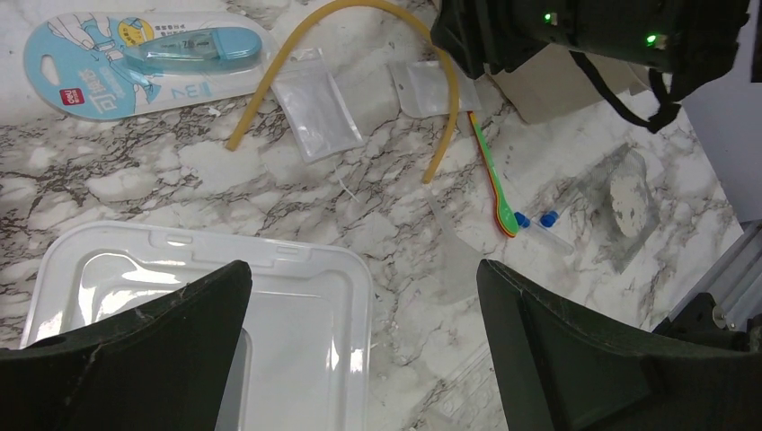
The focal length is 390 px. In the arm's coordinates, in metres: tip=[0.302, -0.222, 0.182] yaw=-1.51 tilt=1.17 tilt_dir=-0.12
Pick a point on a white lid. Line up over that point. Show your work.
White lid: pixel (296, 323)
Going straight down, the gripper lands at: (288, 295)
Error right in the picture ≈ 0.007 m
Error up in the picture ≈ -0.020 m
Picture right, in the arm's axes = (cos(yaw), sin(yaw)) = (cos(-1.51), sin(-1.51)) = (0.061, -0.998)
Picture up, in the arm's axes = (-sin(yaw), cos(yaw)) = (0.998, 0.061)
Move = error right * picture right + error up * picture up = 0.007 * (0.061, -0.998) + (-0.020) * (0.998, 0.061) = (-0.020, -0.008) m
Target = tip + move = (0.302, -0.222) + (-0.020, -0.008) = (0.282, -0.230) m
Distance to move = sqrt((-0.020)^2 + (-0.008)^2) = 0.022 m
Lined up already (within 0.02 m)? 0.022 >= 0.02, so no
